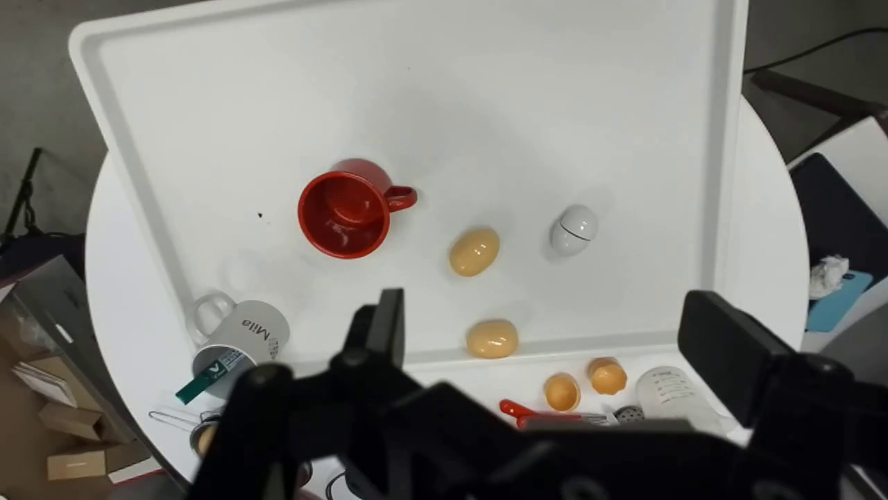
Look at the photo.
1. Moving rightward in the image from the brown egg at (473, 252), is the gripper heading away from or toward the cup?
away from
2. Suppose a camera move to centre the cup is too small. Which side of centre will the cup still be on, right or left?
left
